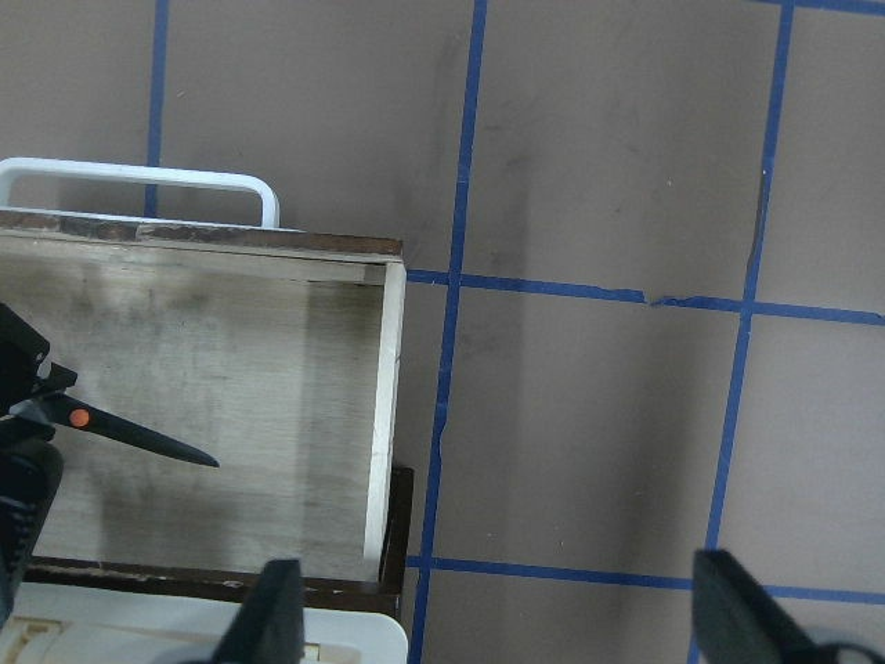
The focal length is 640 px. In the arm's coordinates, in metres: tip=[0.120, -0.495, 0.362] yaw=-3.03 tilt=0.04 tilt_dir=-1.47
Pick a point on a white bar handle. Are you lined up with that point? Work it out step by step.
White bar handle: pixel (14, 166)
Going straight down, the gripper lands at: (461, 377)
Offset right in the picture ≈ -0.260 m
Offset up in the picture ≈ 0.146 m
Picture right, in the arm's axes = (cos(yaw), sin(yaw)) = (cos(-3.03), sin(-3.03)) = (-0.994, -0.111)
Picture up, in the arm's axes = (-sin(yaw), cos(yaw)) = (0.111, -0.994)
Move = offset right × picture right + offset up × picture up = -0.260 × (-0.994, -0.111) + 0.146 × (0.111, -0.994) = (0.275, -0.116) m
New position = tip + move = (0.120, -0.495) + (0.275, -0.116) = (0.395, -0.611) m
Distance to move = √(0.275² + (-0.116)²) = 0.298 m
Lined up (within 0.02 m)? 0.298 ≥ 0.02, so no
